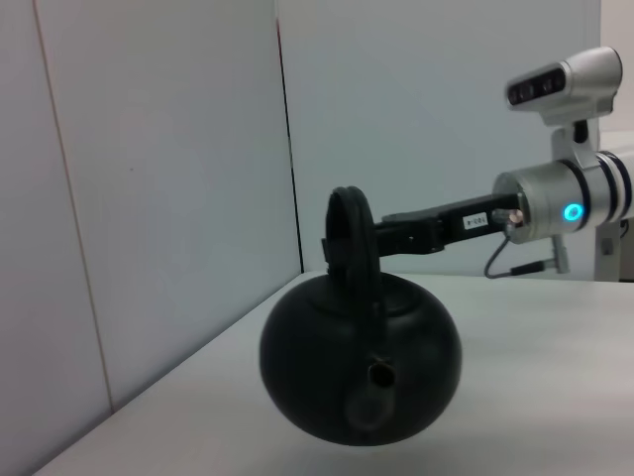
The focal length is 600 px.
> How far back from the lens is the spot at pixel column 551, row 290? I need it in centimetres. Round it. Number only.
73
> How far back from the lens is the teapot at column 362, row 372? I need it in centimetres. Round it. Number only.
34
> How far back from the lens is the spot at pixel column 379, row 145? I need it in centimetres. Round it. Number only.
82
